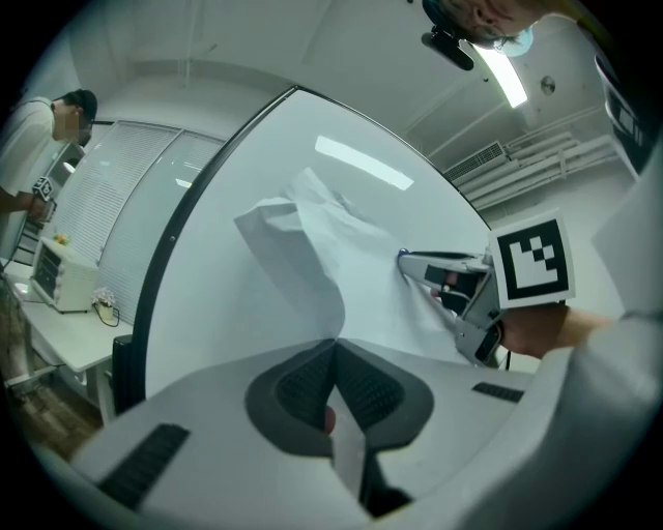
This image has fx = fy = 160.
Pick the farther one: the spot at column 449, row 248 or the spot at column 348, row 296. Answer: the spot at column 449, row 248
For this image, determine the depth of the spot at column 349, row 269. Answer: 175 millimetres
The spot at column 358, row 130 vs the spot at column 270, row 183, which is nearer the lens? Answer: the spot at column 270, row 183
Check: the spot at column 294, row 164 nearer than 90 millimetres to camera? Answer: no
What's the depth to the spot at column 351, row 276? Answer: 173 millimetres
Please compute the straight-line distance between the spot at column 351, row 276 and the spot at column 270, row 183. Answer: 151 millimetres
